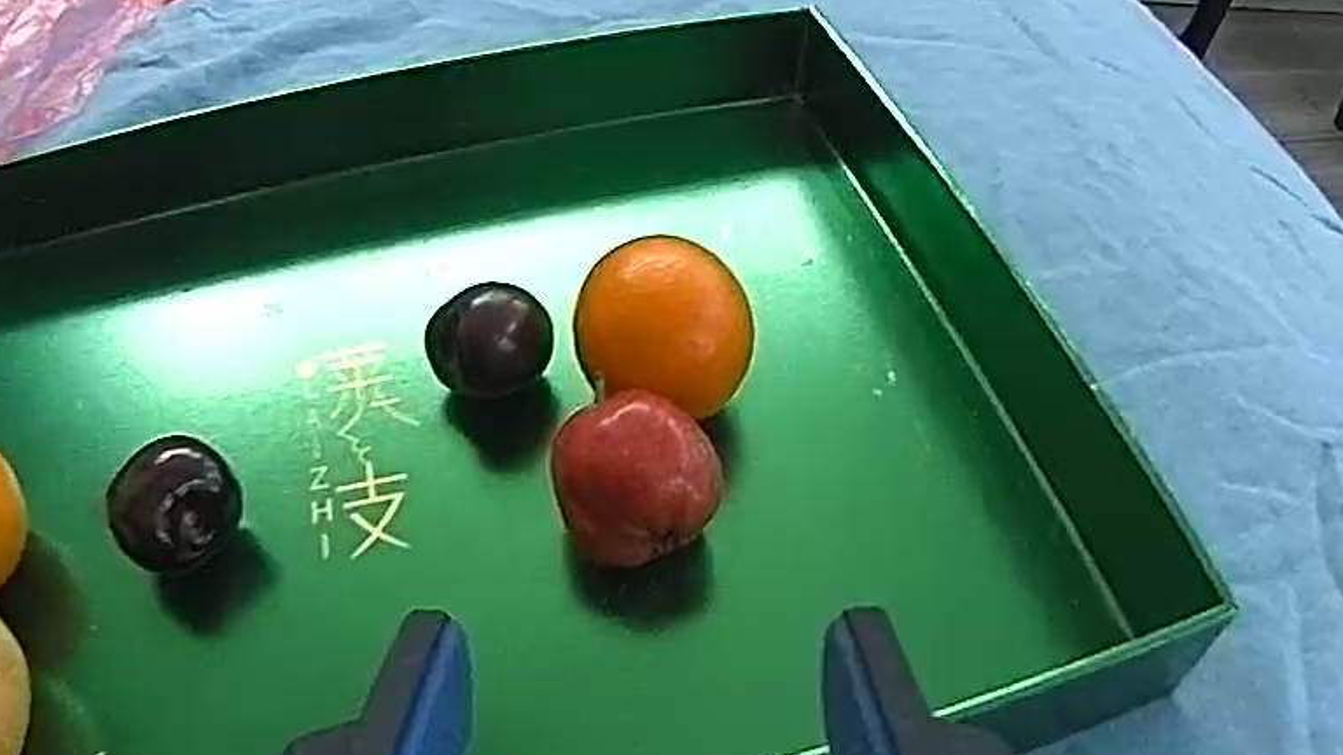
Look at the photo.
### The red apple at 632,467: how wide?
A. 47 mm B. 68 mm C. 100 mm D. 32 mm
D.

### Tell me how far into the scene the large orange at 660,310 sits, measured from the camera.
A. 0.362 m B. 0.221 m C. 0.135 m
B.

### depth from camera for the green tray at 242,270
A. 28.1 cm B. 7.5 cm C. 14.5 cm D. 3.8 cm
A.

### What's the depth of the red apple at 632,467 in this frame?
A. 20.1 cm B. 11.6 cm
A.

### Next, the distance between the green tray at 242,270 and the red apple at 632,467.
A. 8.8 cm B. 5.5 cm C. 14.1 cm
C.

